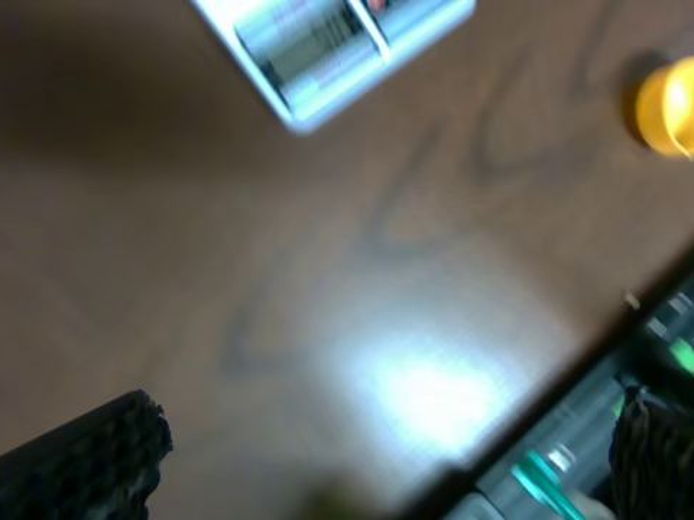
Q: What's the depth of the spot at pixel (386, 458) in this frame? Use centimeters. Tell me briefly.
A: The distance between the lens and the spot at pixel (386, 458) is 31.8 cm.
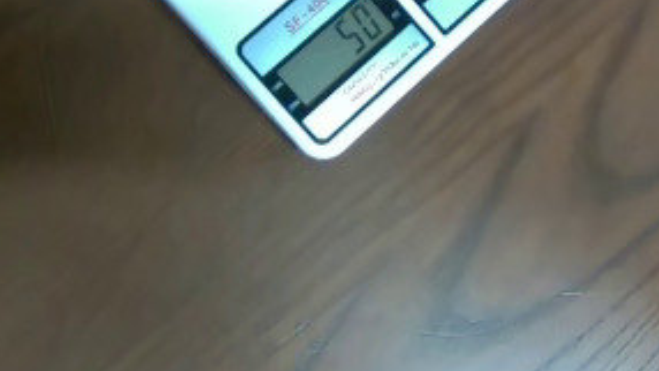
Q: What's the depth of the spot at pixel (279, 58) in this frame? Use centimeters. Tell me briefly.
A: The distance between the lens and the spot at pixel (279, 58) is 31.3 cm.
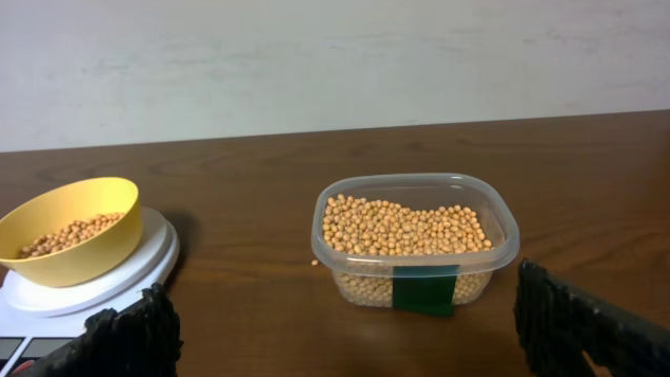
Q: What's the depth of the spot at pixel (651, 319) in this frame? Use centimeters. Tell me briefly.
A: The distance between the lens and the spot at pixel (651, 319) is 26.8 cm.
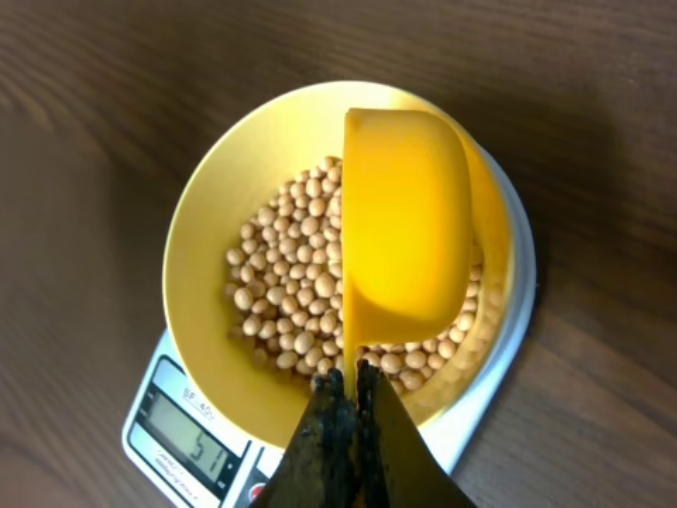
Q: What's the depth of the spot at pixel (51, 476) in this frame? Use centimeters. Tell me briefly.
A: The distance between the lens and the spot at pixel (51, 476) is 28.0 cm.
